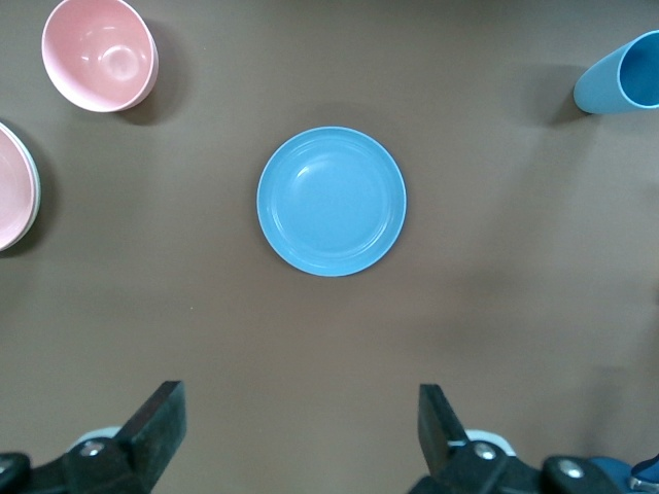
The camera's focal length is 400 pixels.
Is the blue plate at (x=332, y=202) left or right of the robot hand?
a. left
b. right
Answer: b. right
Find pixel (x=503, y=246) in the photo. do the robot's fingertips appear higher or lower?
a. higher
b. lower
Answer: b. lower
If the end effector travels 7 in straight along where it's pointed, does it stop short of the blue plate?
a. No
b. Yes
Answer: b. Yes
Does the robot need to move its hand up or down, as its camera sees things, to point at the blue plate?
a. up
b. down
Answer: a. up
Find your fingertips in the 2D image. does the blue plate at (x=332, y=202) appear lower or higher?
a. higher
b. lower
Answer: a. higher
